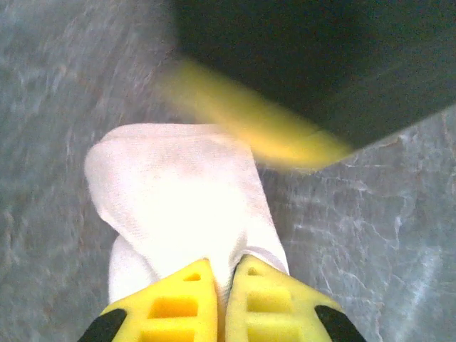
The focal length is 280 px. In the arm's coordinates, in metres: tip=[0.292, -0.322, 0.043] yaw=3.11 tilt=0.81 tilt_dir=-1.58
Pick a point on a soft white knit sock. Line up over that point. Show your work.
Soft white knit sock: pixel (178, 189)
Going straight down, the gripper lands at: (231, 275)
Offset right in the image: about -0.016 m
Offset up in the image: about 0.028 m
Image right, in the arm's axes = (cos(yaw), sin(yaw)) = (cos(3.11), sin(3.11)) = (-1.000, 0.032)
Image up, in the arm's axes = (-sin(yaw), cos(yaw)) = (-0.032, -1.000)
Move = offset right * image right + offset up * image up = -0.016 * (-1.000, 0.032) + 0.028 * (-0.032, -1.000) = (0.015, -0.029) m
Target = tip + move = (0.292, -0.322) + (0.015, -0.029) = (0.307, -0.351) m
Distance to move = sqrt(0.015^2 + (-0.029)^2) = 0.033 m
Lined up to begin with (within 0.02 m)? 0.033 >= 0.02, so no
